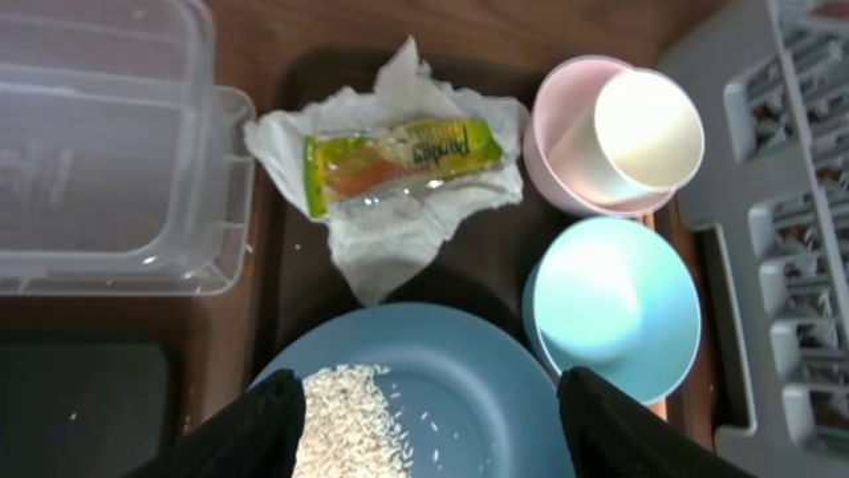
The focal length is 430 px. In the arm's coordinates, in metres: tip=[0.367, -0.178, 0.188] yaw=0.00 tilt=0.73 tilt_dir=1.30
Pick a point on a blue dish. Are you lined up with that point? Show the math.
Blue dish: pixel (467, 377)
Spot straight below the gripper: (357, 361)
Error right in the picture: about 0.070 m
Error up in the picture: about -0.010 m
Picture right, in the arm's axes = (cos(yaw), sin(yaw)) = (cos(0.00), sin(0.00)) = (1.000, 0.000)
Picture up, in the arm's axes = (-sin(yaw), cos(yaw)) = (0.000, 1.000)
Move = error right * picture right + error up * picture up = 0.070 * (1.000, 0.000) + (-0.010) * (0.000, 1.000) = (0.070, -0.010) m
Goal = tip + move = (0.367, -0.178) + (0.070, -0.010) = (0.437, -0.188) m
Distance to move = sqrt(0.070^2 + (-0.010)^2) = 0.071 m
Lined up (within 0.02 m)? 0.071 >= 0.02, so no
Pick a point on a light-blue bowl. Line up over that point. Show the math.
Light-blue bowl: pixel (612, 314)
Spot straight below the gripper: (357, 361)
Error right in the picture: about 0.184 m
Error up in the picture: about 0.033 m
Picture right, in the arm's axes = (cos(yaw), sin(yaw)) = (cos(0.00), sin(0.00)) = (1.000, 0.000)
Picture up, in the arm's axes = (-sin(yaw), cos(yaw)) = (0.000, 1.000)
Move = error right * picture right + error up * picture up = 0.184 * (1.000, 0.000) + 0.033 * (0.000, 1.000) = (0.184, 0.033) m
Goal = tip + move = (0.367, -0.178) + (0.184, 0.033) = (0.551, -0.145) m
Distance to move = sqrt(0.184^2 + 0.033^2) = 0.187 m
Lined up already (within 0.02 m)? 0.187 >= 0.02, so no
